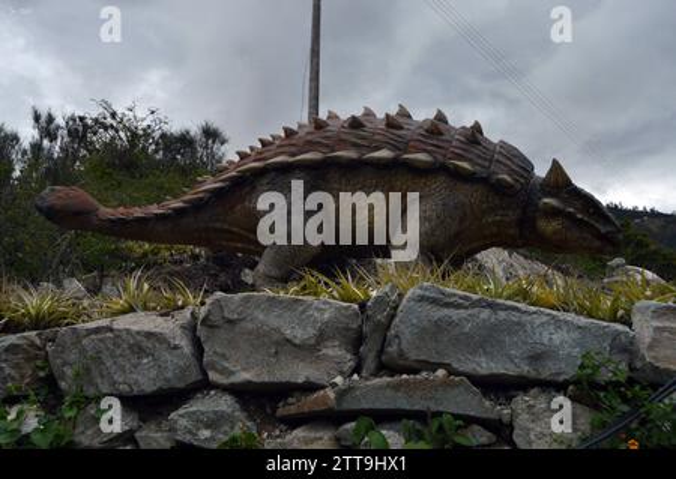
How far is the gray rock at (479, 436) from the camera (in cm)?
360.2
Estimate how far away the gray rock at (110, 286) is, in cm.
727.7
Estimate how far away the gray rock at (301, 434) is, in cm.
372.1
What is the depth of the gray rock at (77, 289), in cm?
595.3
